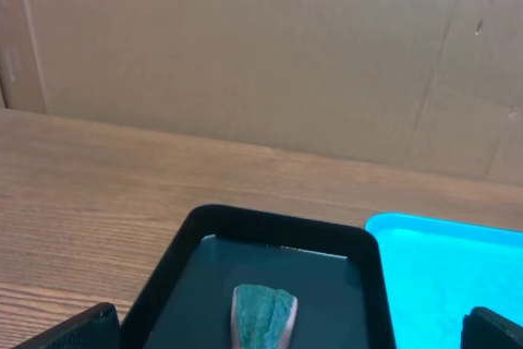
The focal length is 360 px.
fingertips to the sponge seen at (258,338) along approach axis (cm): 11
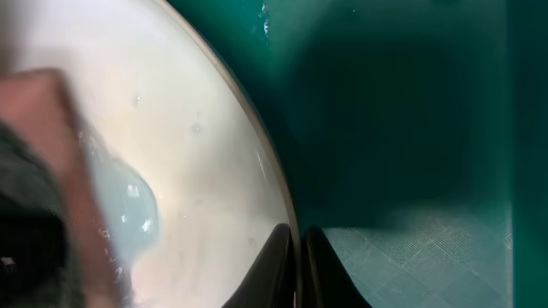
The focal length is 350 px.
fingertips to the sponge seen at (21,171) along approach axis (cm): 2
